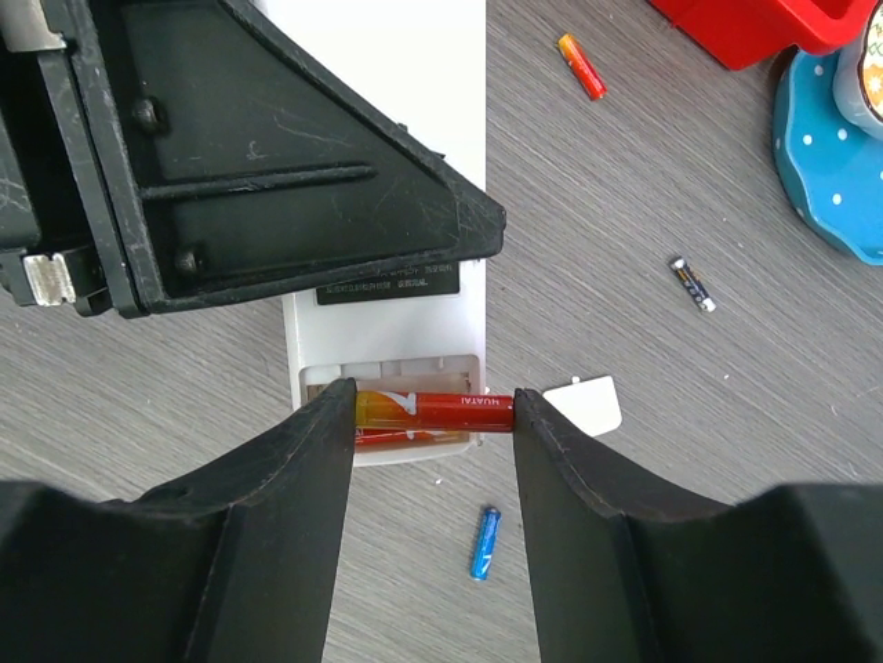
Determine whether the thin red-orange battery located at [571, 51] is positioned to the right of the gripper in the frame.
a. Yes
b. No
a.
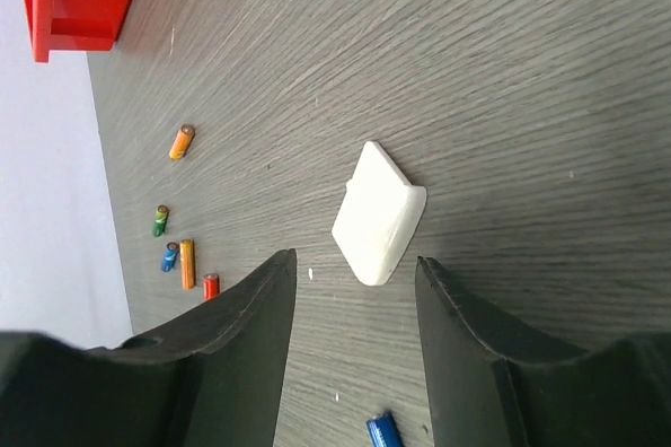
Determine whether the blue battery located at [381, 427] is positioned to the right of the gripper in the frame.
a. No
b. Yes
b.
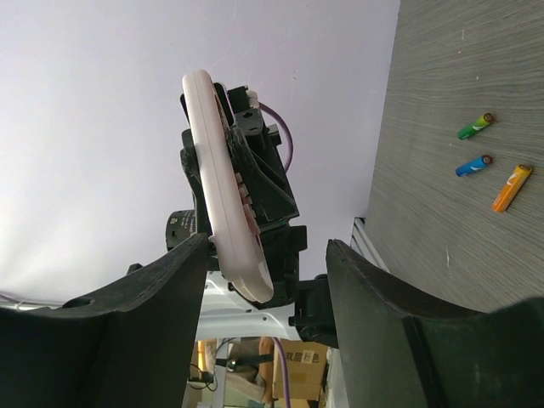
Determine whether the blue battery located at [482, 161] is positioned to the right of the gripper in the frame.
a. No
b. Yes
b.
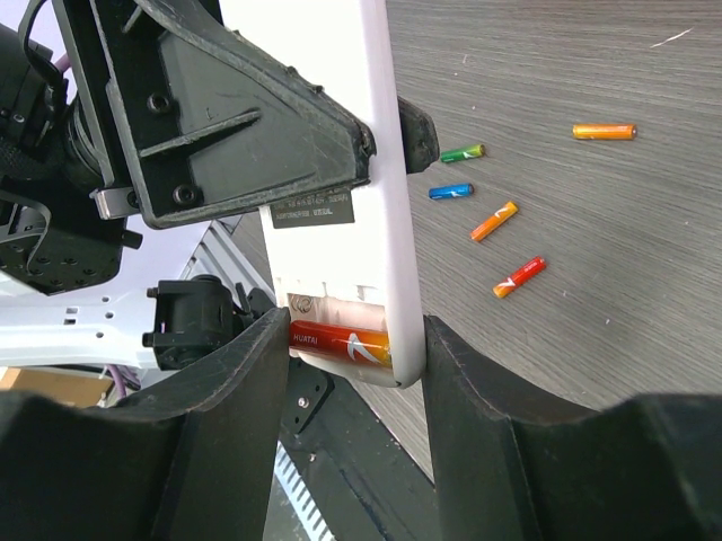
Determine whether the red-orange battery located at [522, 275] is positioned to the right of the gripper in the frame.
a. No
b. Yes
b.
